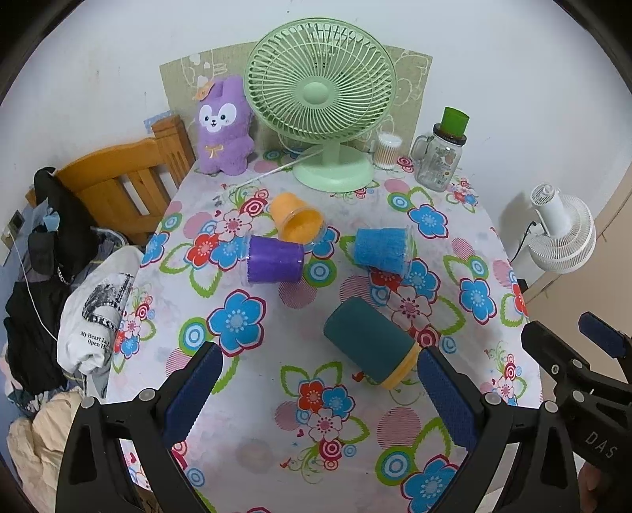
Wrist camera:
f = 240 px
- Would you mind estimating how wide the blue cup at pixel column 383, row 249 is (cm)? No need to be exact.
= 7
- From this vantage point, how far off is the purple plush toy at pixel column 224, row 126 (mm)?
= 407
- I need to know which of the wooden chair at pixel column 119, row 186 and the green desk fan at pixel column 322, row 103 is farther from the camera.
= wooden chair
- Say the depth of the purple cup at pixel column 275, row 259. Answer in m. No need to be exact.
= 0.31
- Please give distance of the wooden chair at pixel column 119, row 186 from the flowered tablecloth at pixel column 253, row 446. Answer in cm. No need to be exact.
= 83
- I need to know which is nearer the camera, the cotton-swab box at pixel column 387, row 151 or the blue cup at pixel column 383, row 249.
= blue cup
